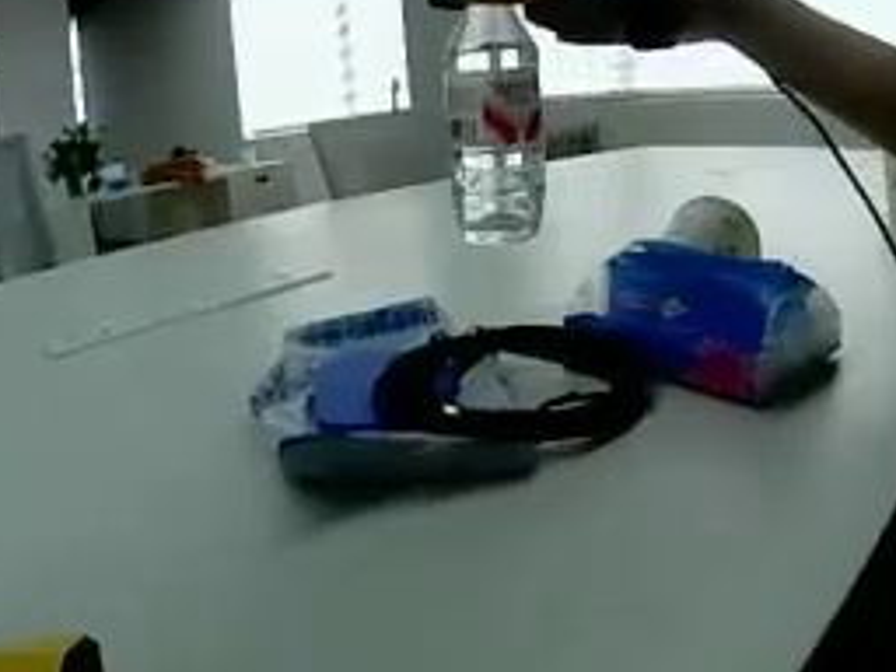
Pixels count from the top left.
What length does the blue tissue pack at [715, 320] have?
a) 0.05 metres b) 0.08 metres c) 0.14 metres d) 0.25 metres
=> c)
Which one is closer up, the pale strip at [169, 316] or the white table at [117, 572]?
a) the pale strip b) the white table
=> b)
